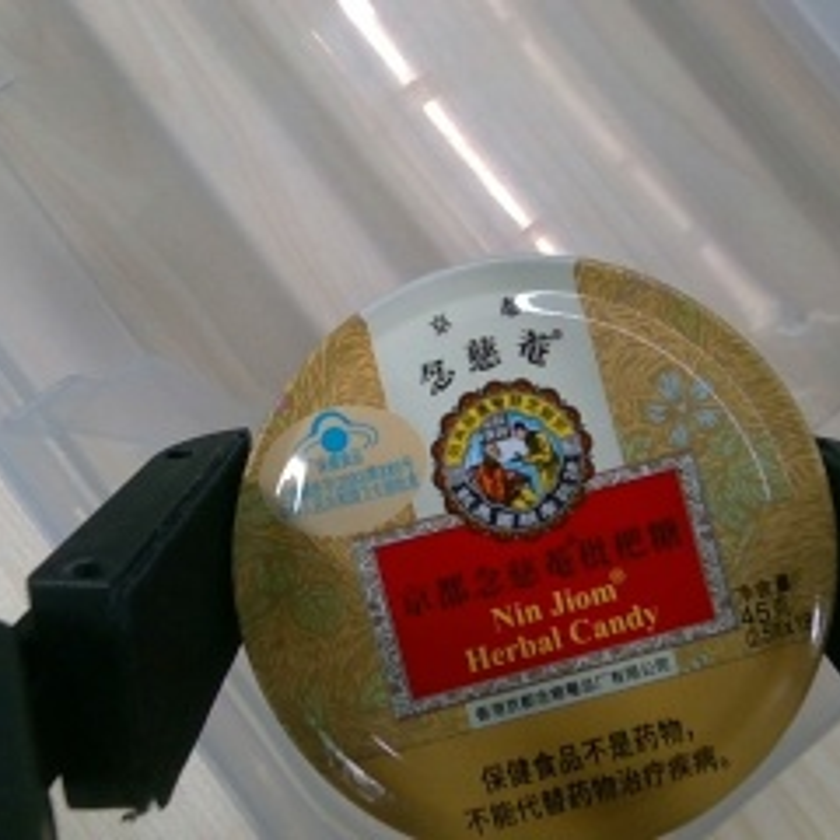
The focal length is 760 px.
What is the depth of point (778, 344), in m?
0.214
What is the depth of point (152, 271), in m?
0.208
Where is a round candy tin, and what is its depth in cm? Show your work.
Location: (537, 516)
Endpoints: (236, 547), (834, 547)
Size in the image = 834 − 236 = 598 px
Actual size ≈ 6.0 cm
Depth = focal length × actual size ÷ size in the image = 760 × 6.0 ÷ 598 = 7.6 cm
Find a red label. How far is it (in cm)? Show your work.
Location: (505, 607)
Endpoints: (393, 628), (697, 548)
Size in the image = √((697 − 393)² + (628 − 548)²) = 314 px
Actual size ≈ 3.1 cm
Depth = focal length × actual size ÷ size in the image = 760 × 3.1 ÷ 314 = 7.5 cm
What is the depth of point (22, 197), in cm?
20.8
